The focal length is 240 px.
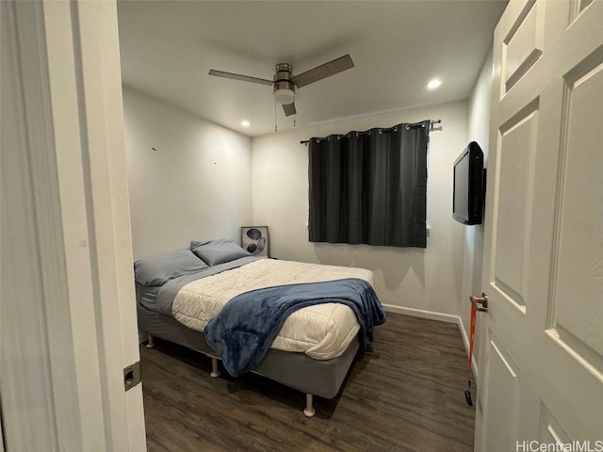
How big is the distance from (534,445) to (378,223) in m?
2.59

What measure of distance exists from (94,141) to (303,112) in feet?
9.65

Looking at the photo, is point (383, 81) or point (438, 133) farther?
point (438, 133)

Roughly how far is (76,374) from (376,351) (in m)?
2.42

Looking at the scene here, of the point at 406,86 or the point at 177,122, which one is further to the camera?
the point at 177,122

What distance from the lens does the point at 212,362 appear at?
211 cm

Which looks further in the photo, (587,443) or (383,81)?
(383,81)

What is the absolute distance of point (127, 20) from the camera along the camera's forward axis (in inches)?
61.7

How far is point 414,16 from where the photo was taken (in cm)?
156

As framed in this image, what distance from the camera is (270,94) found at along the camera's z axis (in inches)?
102

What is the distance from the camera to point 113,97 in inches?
20.7

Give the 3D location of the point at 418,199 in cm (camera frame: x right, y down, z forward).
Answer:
(146, -33, 294)

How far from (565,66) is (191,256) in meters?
3.06

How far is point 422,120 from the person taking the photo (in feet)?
9.66

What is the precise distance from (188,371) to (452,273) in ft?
10.0

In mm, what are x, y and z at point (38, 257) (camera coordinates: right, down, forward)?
(-544, 65, 488)

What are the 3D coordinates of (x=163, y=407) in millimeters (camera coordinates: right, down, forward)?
(-991, 1303, 1696)

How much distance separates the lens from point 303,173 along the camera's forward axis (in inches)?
148

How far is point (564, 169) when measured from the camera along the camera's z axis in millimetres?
617

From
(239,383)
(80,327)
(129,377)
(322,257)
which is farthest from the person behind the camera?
(322,257)

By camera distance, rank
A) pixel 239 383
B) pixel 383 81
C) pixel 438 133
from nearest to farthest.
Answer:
pixel 239 383, pixel 383 81, pixel 438 133

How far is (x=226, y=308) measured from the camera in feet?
6.06

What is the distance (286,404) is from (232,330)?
0.66 metres
